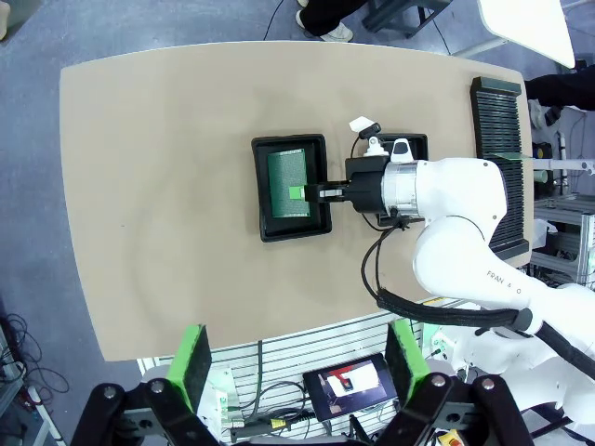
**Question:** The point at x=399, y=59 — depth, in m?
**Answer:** It's 0.661 m away.

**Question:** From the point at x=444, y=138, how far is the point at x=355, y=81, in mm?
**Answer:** About 260 mm, straight-line.

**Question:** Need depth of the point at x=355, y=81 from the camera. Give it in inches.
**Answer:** It's 25.3 in away.

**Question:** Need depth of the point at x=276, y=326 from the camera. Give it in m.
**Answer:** The camera is 0.676 m from the point at x=276, y=326.

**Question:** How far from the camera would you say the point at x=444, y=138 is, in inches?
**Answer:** The camera is 28.5 in from the point at x=444, y=138.

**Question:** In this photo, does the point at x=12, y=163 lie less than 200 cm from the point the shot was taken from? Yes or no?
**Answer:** yes

